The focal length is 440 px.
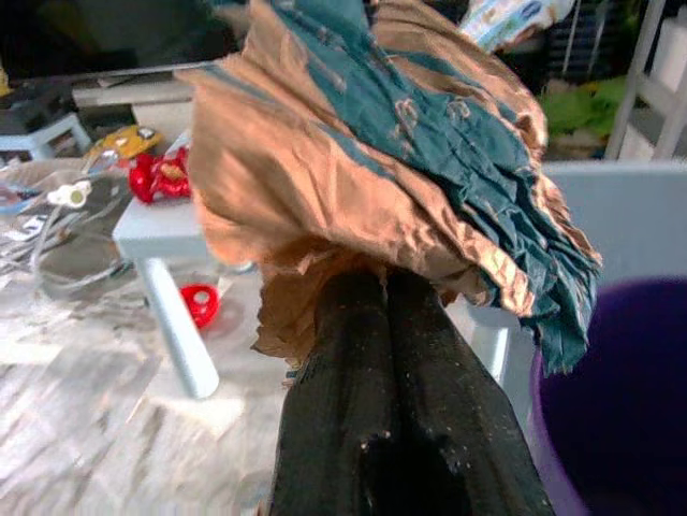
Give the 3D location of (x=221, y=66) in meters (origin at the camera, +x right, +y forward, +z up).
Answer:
(-0.024, 0.084, 0.037)

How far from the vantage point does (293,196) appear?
79 millimetres

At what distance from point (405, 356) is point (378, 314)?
12 millimetres

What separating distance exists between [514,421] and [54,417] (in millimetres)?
1202

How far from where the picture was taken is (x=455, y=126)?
9.7 centimetres

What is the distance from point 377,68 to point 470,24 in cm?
127.3

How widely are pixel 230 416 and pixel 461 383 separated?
3.252 ft

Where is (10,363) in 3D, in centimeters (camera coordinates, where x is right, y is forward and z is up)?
(-86.7, 112.0, -26.9)

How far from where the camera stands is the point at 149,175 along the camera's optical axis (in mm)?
759

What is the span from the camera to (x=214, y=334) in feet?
3.749

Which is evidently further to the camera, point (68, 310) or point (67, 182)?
point (67, 182)

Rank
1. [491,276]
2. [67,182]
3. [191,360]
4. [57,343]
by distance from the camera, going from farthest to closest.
[67,182], [57,343], [191,360], [491,276]

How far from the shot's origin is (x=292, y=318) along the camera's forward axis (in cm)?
10.9

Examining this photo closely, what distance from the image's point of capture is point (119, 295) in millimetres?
1294

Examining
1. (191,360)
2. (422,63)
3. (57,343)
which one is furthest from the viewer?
(57,343)

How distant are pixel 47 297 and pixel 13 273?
219mm

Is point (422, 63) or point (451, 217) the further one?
point (422, 63)

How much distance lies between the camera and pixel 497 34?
3.782ft

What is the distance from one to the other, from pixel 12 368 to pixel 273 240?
4.434 ft

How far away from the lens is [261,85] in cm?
8.4

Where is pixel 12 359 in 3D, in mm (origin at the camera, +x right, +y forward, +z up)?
(-872, 1132, -261)

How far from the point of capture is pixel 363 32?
9.5 cm

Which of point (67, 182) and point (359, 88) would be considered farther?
point (67, 182)
